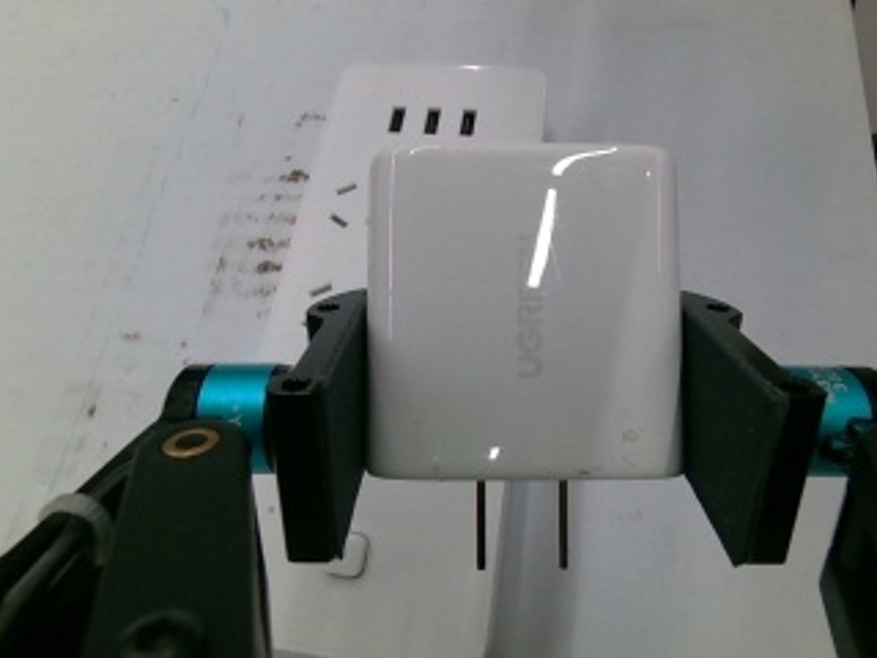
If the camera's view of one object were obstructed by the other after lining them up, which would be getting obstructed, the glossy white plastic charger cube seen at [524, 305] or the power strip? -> the power strip
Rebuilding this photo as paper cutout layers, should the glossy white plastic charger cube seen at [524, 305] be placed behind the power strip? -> no
